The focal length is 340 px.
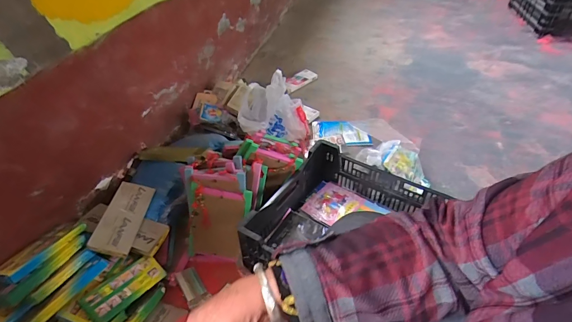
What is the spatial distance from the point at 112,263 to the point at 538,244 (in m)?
0.838

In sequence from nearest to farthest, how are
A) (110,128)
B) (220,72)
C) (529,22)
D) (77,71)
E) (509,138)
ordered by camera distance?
(77,71) → (110,128) → (509,138) → (220,72) → (529,22)

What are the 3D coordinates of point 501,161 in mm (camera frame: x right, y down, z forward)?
(778, 1, 1217)

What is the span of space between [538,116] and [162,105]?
1.487 m

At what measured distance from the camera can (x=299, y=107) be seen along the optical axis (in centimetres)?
130.3

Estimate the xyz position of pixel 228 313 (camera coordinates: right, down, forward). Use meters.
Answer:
(-0.053, 0.139, 0.308)

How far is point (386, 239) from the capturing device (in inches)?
13.48

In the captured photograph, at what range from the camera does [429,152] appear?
46.75 inches

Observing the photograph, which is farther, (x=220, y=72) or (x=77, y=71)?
(x=220, y=72)

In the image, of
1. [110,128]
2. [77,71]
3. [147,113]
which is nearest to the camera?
[77,71]

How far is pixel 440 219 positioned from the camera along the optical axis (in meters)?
0.342

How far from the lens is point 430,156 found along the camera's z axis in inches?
46.54

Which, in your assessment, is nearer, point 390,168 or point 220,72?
point 390,168

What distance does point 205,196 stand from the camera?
86.0cm

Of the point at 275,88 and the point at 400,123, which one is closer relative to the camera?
the point at 275,88

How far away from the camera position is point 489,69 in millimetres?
1720

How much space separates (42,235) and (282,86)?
2.485 ft

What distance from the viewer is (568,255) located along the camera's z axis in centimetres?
22.5

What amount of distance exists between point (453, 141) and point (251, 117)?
769 mm

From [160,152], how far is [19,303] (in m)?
0.516

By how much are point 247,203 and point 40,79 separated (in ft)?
1.725

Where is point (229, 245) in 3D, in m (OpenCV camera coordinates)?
(-0.150, 0.226, 0.902)

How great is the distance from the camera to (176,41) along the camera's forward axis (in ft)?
3.927
